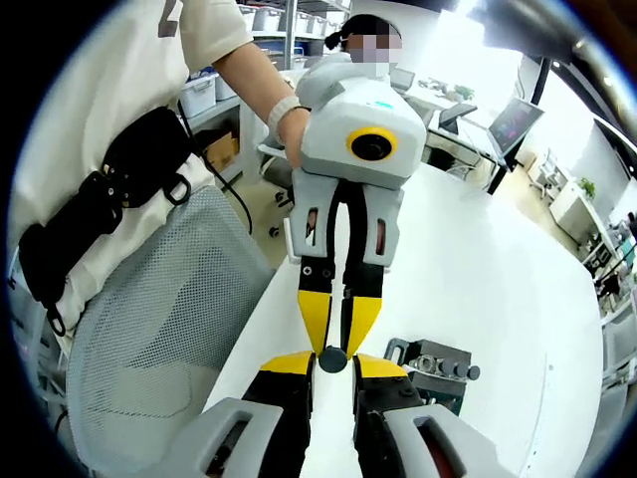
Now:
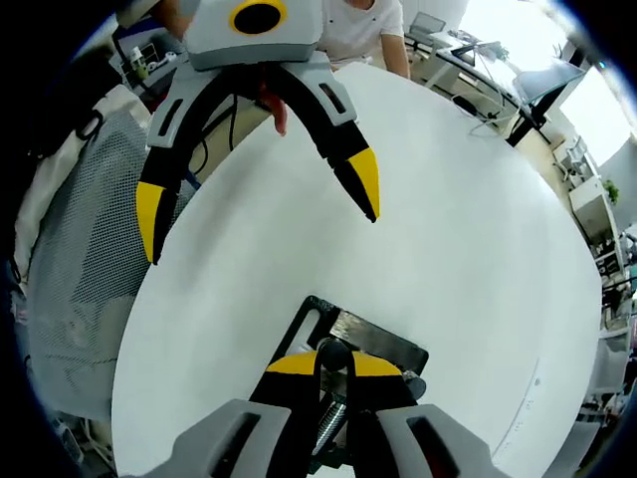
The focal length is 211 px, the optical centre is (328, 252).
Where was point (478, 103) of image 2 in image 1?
[453, 150]
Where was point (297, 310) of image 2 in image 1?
[385, 350]
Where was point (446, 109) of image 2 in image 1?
[441, 179]
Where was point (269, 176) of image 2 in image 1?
[339, 257]
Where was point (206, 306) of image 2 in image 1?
hidden
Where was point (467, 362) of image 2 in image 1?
[493, 361]
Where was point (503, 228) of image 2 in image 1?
[497, 266]
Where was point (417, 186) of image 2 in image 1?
[437, 252]
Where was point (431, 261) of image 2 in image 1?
[456, 301]
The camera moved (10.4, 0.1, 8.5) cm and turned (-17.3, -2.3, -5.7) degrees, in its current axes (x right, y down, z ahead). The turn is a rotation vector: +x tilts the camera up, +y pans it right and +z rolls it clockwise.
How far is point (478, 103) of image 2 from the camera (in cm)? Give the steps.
Same point in image 1: (453, 150)
Lens distortion: too large to triangulate
Depth by eye ≈ 129.2 cm
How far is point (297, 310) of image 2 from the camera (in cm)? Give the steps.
Same point in image 1: (385, 350)
Lens distortion: too large to triangulate
Depth by eye ≈ 19.1 cm
